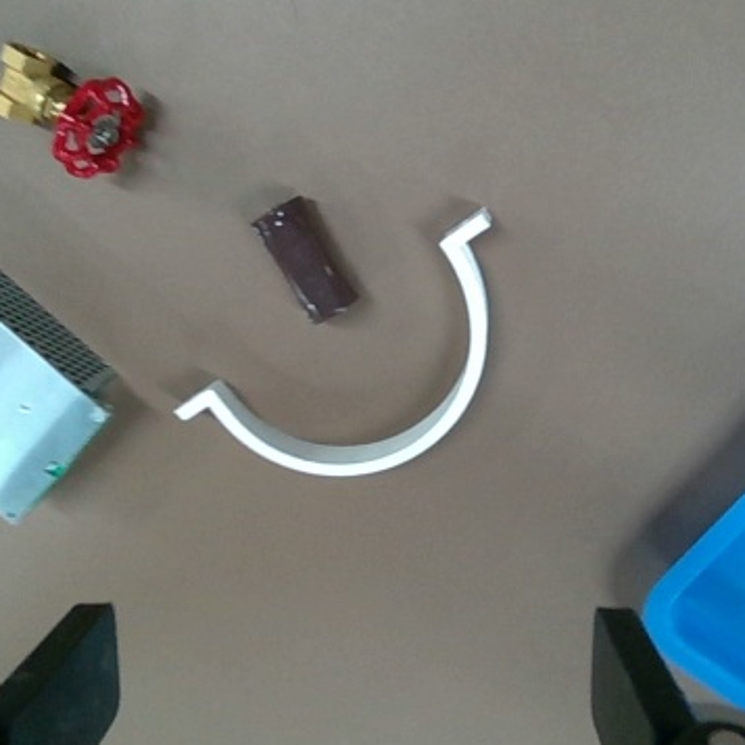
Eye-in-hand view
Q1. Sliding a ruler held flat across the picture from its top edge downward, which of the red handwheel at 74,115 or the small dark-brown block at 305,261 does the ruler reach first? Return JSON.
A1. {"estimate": "the red handwheel"}

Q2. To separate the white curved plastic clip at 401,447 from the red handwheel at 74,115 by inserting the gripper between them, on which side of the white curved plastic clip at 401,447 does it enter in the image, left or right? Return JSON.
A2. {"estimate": "left"}

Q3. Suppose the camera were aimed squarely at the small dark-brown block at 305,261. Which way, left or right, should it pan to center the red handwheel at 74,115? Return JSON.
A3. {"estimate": "left"}

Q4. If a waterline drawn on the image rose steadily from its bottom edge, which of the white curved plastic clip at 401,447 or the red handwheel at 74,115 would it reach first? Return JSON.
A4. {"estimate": "the white curved plastic clip"}

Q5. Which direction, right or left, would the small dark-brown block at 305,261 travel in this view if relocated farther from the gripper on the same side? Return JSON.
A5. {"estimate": "left"}

